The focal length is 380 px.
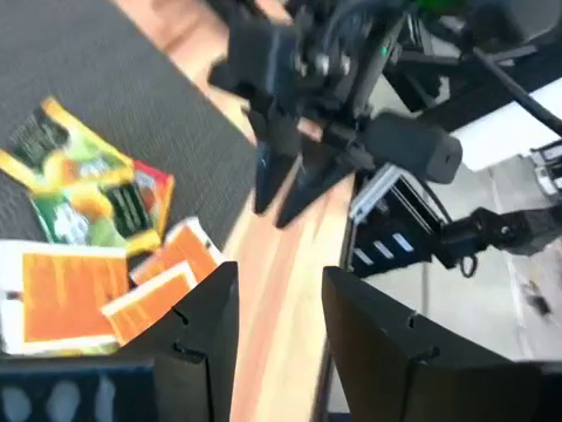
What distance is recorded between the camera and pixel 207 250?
1.099 feet

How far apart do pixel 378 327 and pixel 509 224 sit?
644 mm

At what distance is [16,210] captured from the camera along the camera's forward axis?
0.772 feet

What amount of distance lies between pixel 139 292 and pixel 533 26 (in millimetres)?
282

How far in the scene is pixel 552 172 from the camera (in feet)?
17.66

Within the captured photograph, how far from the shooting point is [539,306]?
3763 mm

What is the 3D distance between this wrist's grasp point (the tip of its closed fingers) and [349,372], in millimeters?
32

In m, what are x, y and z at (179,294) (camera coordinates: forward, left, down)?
(0.290, 0.080, 0.065)

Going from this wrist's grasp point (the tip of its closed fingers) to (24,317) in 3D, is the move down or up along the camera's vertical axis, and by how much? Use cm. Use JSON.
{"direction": "down", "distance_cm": 4.1}

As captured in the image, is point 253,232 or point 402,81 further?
point 402,81

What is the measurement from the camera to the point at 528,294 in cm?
368.0

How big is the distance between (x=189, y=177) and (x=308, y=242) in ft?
0.55

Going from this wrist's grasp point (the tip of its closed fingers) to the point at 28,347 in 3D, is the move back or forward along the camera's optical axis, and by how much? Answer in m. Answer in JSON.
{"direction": "forward", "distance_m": 0.092}

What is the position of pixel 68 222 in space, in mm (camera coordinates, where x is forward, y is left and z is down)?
(251, 148, 8)

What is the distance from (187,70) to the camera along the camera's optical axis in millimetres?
411

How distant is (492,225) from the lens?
0.63 m

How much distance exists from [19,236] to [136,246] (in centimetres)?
7.9

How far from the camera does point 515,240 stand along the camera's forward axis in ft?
2.03

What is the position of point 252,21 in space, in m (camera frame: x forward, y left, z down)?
(0.204, 0.016, -0.102)

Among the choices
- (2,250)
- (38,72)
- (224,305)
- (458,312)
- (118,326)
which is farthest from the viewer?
(458,312)

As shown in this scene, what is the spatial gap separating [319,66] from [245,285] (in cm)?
21.6

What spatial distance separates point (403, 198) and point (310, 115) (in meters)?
0.42

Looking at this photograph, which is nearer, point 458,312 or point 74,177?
point 74,177

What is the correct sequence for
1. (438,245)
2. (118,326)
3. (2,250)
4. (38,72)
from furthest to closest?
(438,245)
(38,72)
(118,326)
(2,250)

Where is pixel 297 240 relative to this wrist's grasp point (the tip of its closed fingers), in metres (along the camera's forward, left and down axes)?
(0.329, -0.017, 0.014)

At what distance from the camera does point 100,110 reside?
0.31 m

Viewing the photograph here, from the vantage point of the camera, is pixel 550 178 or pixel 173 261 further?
pixel 550 178
